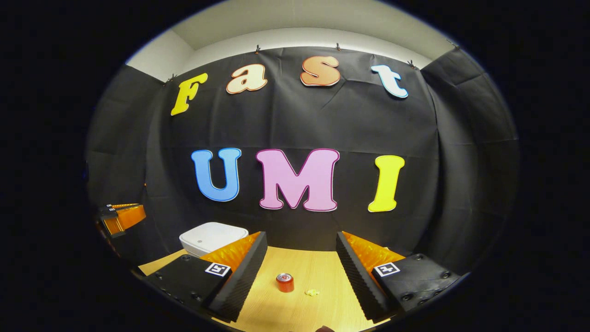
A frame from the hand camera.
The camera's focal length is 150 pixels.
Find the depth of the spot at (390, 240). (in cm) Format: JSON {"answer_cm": 66.4}
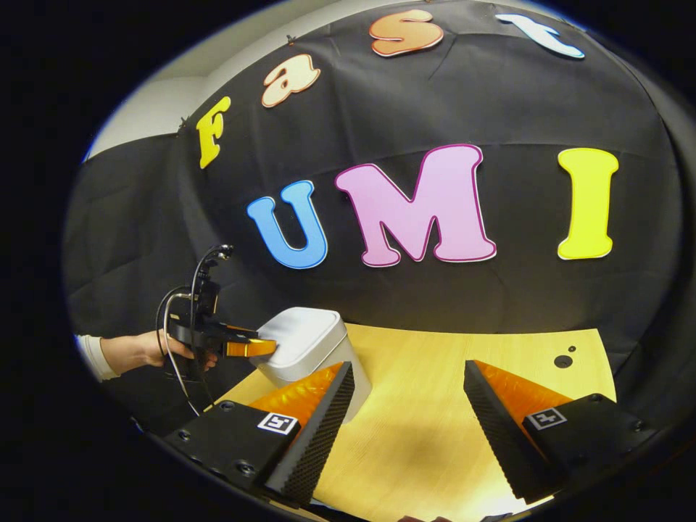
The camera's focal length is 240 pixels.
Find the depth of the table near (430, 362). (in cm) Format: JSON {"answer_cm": 58.6}
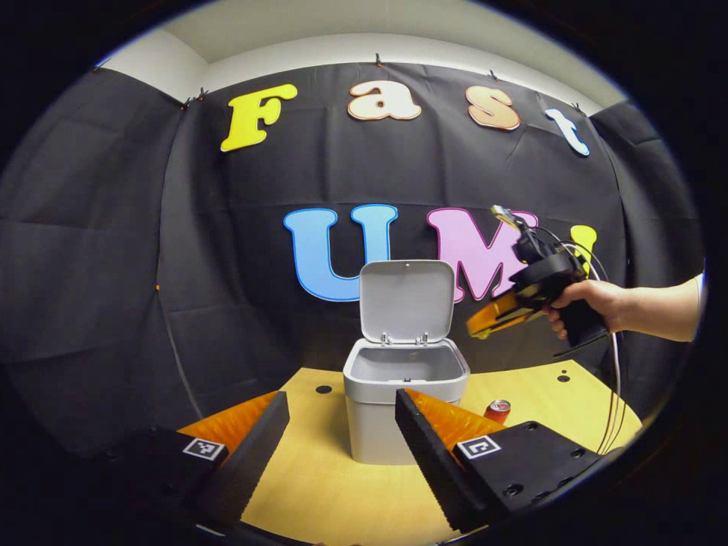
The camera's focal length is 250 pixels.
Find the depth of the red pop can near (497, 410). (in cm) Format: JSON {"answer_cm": 40.4}
